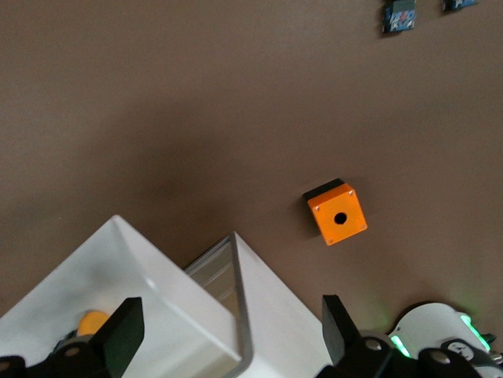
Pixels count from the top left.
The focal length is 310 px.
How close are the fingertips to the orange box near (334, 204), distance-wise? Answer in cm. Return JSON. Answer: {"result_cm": 35.2}
